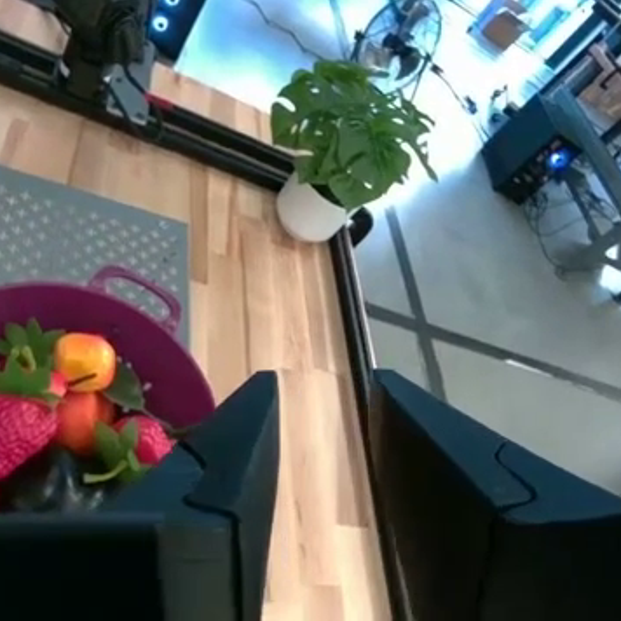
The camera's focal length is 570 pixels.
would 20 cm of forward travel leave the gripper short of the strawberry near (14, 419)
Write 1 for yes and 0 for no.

0

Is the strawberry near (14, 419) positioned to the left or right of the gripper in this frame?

From what I can see, left.

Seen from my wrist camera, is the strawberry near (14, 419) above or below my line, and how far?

Go 7.2 cm down.

